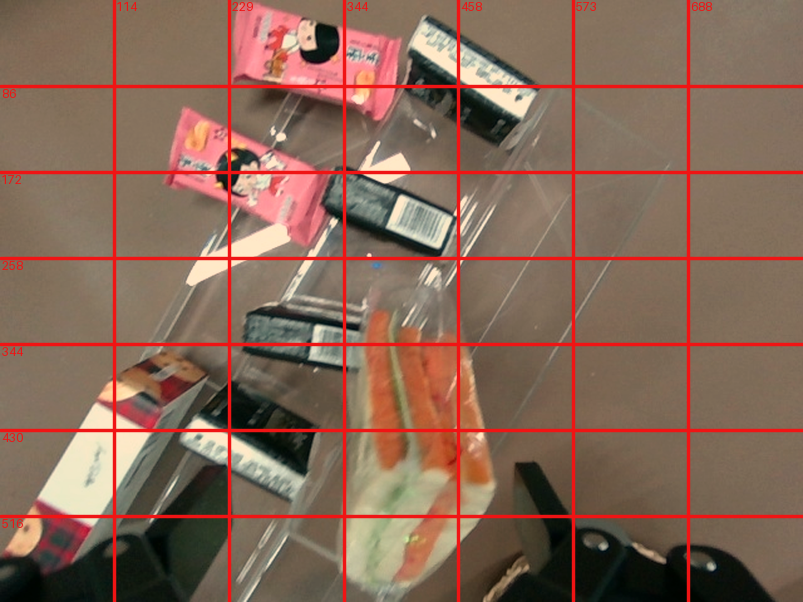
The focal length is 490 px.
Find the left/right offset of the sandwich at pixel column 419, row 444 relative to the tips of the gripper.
Roughly 0.6 inches right.
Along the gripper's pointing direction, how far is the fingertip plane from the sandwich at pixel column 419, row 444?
It's 0.6 inches.
